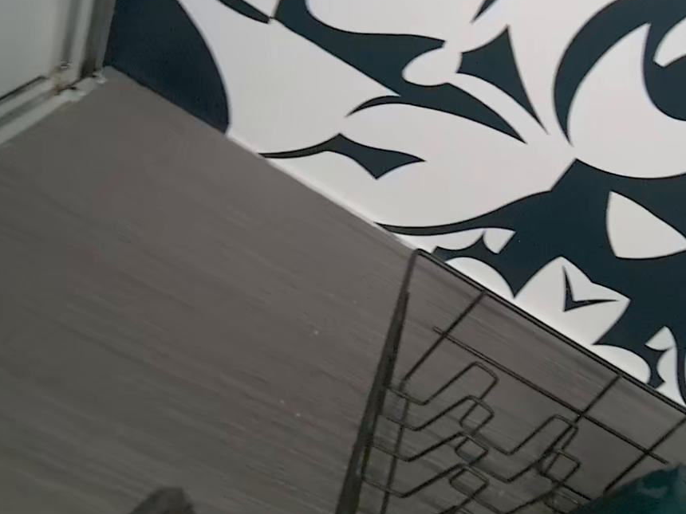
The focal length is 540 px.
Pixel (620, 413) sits 22.9 inches from the camera.
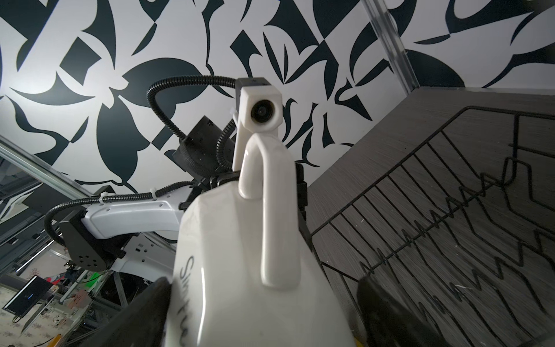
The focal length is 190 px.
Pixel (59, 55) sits 20.2 inches from the camera.
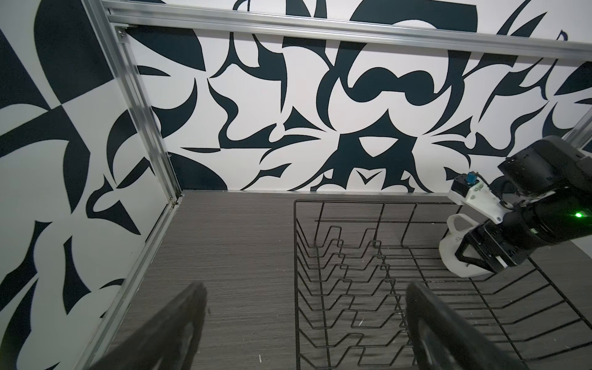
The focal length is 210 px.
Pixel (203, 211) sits 21.9 inches from the camera.
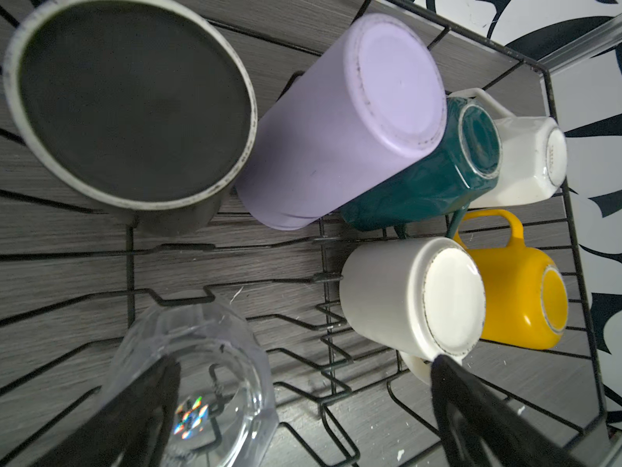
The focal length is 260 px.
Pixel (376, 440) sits 10.8 inches from the camera.
